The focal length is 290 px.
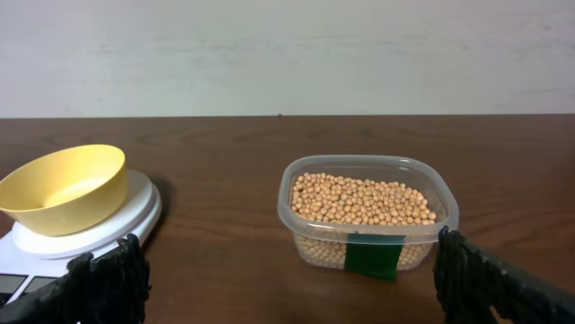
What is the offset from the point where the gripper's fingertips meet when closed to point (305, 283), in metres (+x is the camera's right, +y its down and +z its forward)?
(0.020, 0.083, 0.183)

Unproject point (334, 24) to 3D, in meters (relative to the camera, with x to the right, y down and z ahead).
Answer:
(0.090, -0.244, 0.522)

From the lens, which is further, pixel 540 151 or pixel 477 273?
pixel 540 151

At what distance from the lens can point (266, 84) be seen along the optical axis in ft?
1.927

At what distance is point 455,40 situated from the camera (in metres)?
0.523

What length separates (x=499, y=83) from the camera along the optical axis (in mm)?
557

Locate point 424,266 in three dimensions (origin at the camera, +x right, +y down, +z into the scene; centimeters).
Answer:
(13.9, 10.5, 28.8)

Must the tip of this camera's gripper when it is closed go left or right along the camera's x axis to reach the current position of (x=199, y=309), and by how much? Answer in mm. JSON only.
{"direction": "left", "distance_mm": 77}

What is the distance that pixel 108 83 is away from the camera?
0.611 metres

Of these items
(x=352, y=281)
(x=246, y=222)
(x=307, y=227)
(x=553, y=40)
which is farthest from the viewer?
(x=553, y=40)

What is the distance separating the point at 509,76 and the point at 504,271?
64.1cm

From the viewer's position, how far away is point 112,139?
565mm

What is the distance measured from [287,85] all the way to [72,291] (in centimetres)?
55.1

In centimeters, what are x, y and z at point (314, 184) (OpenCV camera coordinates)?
(3.3, 2.6, 31.8)

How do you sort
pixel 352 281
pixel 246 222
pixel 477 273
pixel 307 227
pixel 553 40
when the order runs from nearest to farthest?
pixel 477 273
pixel 307 227
pixel 352 281
pixel 246 222
pixel 553 40

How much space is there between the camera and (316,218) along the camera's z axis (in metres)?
0.275

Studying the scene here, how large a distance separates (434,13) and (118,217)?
57.5cm

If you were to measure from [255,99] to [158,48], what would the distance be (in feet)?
0.691

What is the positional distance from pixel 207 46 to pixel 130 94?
0.683 feet

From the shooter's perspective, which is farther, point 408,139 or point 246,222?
point 408,139

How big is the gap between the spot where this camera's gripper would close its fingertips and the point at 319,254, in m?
0.189

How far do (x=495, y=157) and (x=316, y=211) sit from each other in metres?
0.344

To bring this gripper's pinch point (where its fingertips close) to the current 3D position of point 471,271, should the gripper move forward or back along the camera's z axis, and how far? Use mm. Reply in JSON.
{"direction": "back", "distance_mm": 20}

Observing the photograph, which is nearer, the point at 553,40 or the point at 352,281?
the point at 352,281

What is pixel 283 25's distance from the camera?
0.528m

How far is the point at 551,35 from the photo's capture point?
1.673 ft

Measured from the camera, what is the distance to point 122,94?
621 mm
